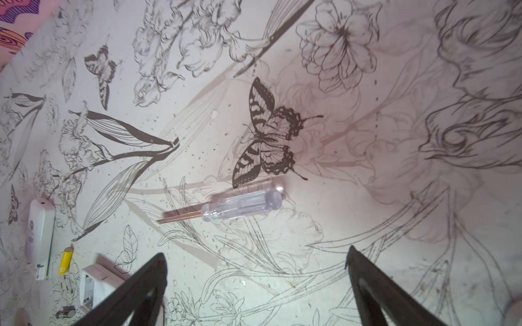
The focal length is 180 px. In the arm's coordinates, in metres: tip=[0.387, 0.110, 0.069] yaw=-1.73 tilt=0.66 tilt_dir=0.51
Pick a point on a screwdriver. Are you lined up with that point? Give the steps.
Screwdriver: at (261, 201)
Spot straight below the gripper: (286, 228)
Gap right in the image ≈ -0.021 m
Gap up in the image ≈ 0.019 m
Image right, in the arm's axes = (cos(yaw), sin(yaw)) = (cos(-1.73), sin(-1.73)) = (-0.159, -0.987)
Image up, in the arm's axes = (-sin(yaw), cos(yaw)) = (0.987, -0.159)
Move = gap right * image right + gap up * image up = -0.021 * (-0.159, -0.987) + 0.019 * (0.987, -0.159) = (0.022, 0.018) m
Goal = tip + move = (0.387, 0.110) + (0.022, 0.018) = (0.409, 0.128) m
Length of the move = sqrt(0.022^2 + 0.018^2) = 0.028 m
Lined up (within 0.02 m)? 0.028 >= 0.02, so no
